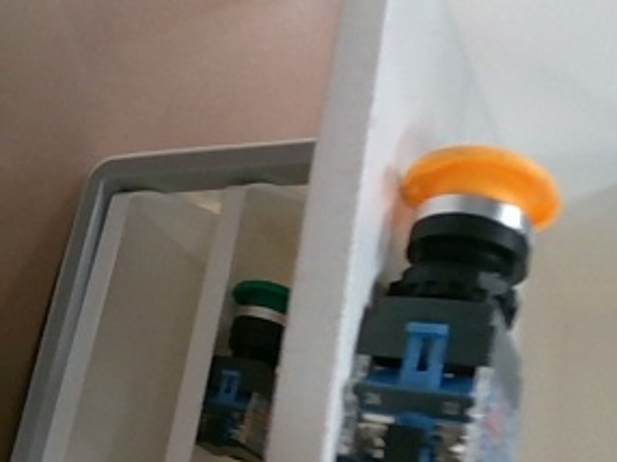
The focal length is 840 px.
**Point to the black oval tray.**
no black oval tray in view

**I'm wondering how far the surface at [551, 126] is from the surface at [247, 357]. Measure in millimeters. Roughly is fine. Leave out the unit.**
162

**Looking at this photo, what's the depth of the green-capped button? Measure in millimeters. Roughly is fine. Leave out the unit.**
360

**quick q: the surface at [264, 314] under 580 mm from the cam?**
yep

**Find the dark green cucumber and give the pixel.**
not in view

